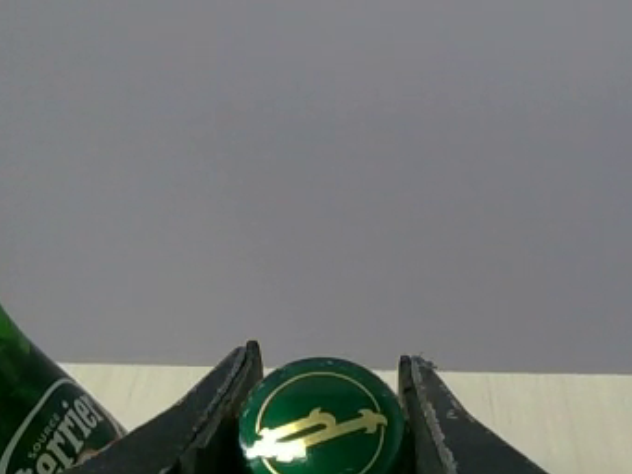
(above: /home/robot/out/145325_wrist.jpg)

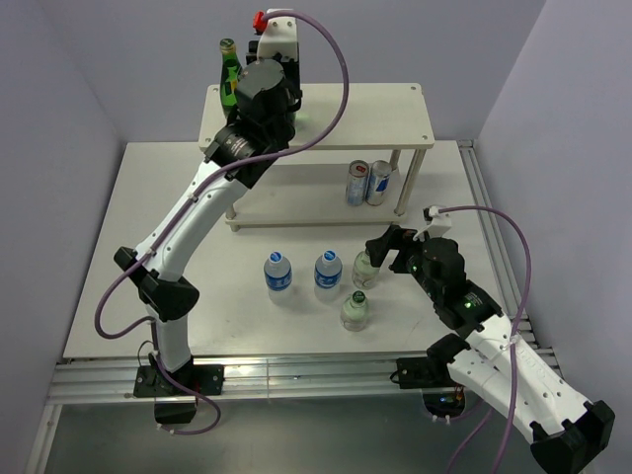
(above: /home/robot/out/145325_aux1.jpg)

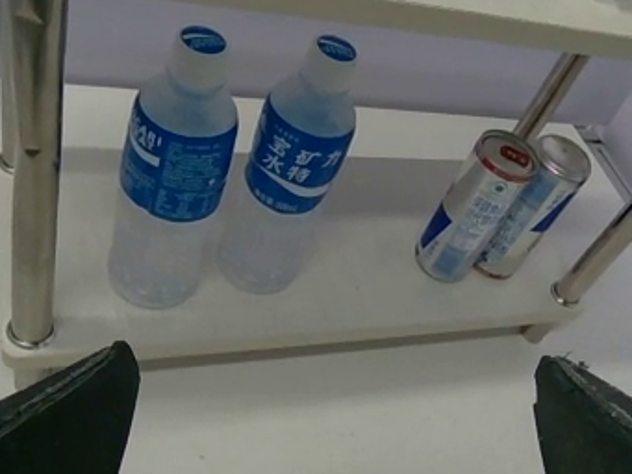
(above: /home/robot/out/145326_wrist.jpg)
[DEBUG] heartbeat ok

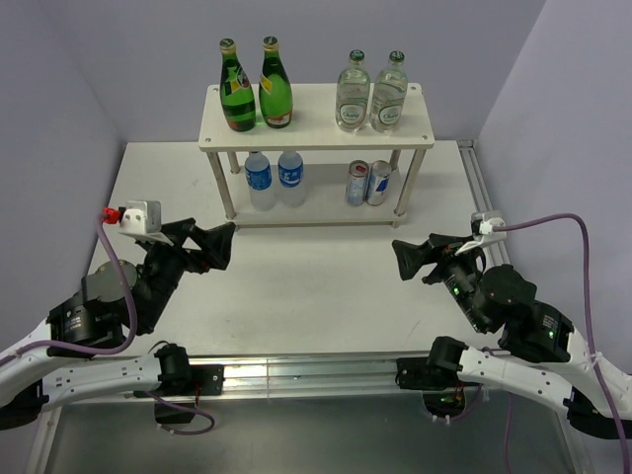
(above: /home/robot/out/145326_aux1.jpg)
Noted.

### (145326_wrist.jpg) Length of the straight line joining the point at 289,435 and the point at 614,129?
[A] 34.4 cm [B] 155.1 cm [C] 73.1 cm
[C]

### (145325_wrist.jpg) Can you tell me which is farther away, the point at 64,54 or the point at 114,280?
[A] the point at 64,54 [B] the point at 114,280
[B]

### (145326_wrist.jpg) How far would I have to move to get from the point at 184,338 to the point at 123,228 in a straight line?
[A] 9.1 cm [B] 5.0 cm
[A]

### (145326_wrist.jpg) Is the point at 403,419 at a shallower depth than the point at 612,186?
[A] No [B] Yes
[B]

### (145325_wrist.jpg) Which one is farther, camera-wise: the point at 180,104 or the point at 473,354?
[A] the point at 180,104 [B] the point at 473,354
[B]

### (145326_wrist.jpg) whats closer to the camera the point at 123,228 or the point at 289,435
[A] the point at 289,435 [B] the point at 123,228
[B]

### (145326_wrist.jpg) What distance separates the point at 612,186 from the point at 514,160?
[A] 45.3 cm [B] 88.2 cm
[A]

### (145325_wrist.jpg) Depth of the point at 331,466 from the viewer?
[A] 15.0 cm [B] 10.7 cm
[B]

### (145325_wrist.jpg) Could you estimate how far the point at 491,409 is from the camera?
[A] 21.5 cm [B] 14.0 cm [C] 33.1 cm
[C]

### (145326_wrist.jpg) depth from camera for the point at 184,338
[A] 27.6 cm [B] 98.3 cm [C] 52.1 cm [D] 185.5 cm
[C]

